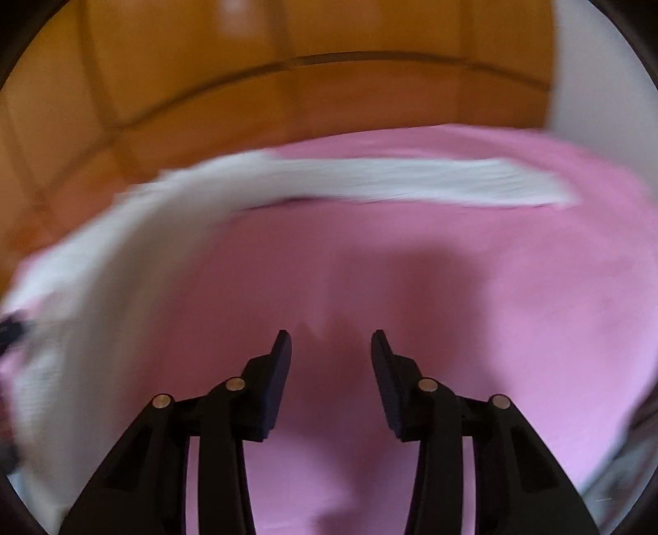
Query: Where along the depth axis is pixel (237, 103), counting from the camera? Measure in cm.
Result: 37.1 centimetres
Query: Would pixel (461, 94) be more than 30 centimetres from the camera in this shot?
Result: yep
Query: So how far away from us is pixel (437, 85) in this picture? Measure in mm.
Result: 389 millimetres
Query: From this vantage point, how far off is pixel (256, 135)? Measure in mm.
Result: 430 millimetres
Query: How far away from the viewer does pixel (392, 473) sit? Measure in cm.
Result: 10.4 centimetres
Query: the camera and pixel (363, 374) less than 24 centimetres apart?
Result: yep
